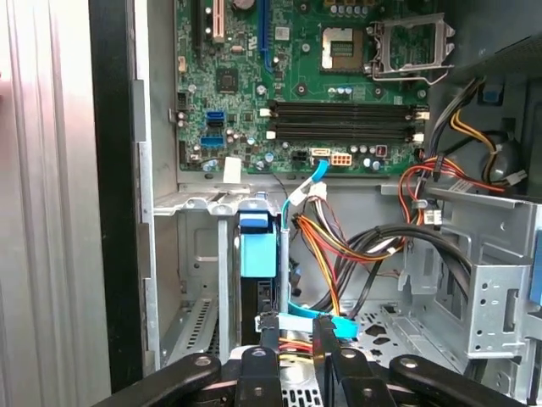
The Euclidean distance from the motherboard at <339, 94> to the point at <329, 35> measures 2 inches.
From the viewpoint of this photo, the motherboard at <339, 94> is 13 inches away.
The distance between the lens and the point at <346, 147> is 13 inches.
The point at <329, 35> has a depth from the camera of 13 inches.
In the real scene, the point at <185, 295> and the point at <381, 195> are separated by 9 inches, point to point.
The image puts the point at <323, 80> at a depth of 13 inches.
